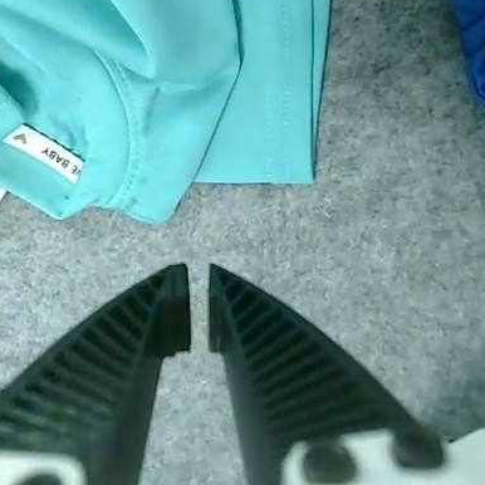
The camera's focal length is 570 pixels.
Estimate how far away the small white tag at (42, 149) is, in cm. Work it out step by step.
True size: about 3.1 cm
Endpoints: (13, 132), (80, 171)
Size in pixels = sqrt((80 - 13)^2 + (171 - 132)^2) = 78 px
Distance = focal length * true size / size in pixels = 570 * 3.1 / 78 = 22.7 cm
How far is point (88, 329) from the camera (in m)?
0.11
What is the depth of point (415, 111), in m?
0.22
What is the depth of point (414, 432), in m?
0.08
